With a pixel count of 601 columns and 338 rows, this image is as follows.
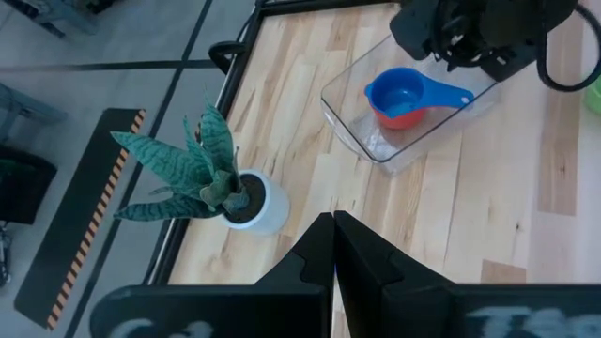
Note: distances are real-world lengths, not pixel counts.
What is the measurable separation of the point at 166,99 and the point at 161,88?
0.142 metres

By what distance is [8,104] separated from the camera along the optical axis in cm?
255.6

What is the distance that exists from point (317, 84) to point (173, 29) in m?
2.380

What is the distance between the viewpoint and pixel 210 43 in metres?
2.192

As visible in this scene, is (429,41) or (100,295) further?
(100,295)

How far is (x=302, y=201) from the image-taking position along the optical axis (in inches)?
20.05

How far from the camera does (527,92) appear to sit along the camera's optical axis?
431 millimetres

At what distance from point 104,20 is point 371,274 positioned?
3.828m

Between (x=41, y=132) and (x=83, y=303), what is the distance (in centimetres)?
174.2

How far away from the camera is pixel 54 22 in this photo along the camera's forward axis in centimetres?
327.6

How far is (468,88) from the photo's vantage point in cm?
46.5

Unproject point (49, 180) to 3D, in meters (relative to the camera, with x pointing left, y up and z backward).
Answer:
(1.990, -0.065, -2.355)

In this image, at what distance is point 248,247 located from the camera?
0.520 metres

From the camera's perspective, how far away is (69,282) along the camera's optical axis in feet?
6.227

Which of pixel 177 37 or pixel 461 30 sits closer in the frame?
pixel 461 30

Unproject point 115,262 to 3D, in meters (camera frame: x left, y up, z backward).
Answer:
(1.133, -0.542, -1.813)

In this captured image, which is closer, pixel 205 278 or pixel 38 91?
pixel 205 278

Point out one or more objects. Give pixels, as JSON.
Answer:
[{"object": "clear rectangular plastic tub", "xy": [362, 132]}]
